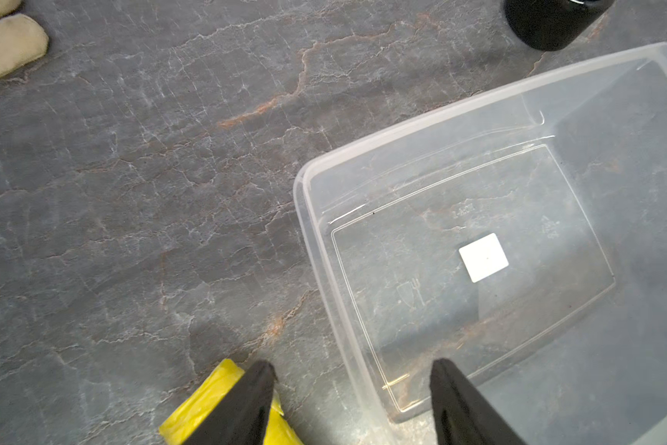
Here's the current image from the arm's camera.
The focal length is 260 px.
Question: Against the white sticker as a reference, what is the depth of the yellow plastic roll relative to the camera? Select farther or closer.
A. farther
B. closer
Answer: B.

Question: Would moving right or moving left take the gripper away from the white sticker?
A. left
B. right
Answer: A.

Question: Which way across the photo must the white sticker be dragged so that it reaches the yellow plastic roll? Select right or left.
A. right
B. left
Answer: B.

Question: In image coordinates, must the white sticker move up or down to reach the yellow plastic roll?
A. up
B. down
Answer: B.

